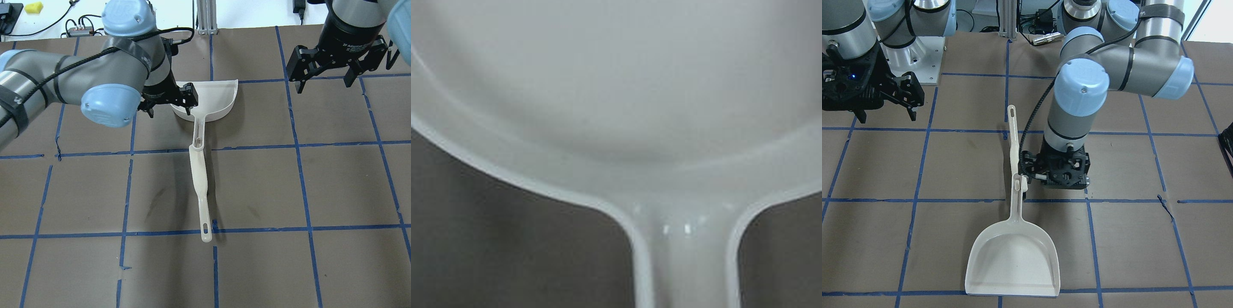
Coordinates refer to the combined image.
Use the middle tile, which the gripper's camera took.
### Give the 3D distance separating pixel (526,112) and the pan at (654,10). [centimetres]
6.1 cm

### Work out how far the pan at (654,10) is from the camera's viewpoint. [centimetres]
27.4 cm

### How far does the camera sit from pixel (476,64)? [centimetres]
26.6 cm

### Report the point-to-point distance between pixel (559,221) and pixel (476,64). [centimetres]
6.4 cm

### Looking at this photo, what's the depth of pixel (526,112)? [centimetres]
26.6 cm

### How far from the camera would you say pixel (460,168) is? [centimetres]
27.0 cm

### How far would I have to move to get from pixel (579,35) to pixel (621,252) in a straight line? [centimetres]
8.2 cm

### From the camera, how far is pixel (621,252)? [centimetres]
27.2 cm

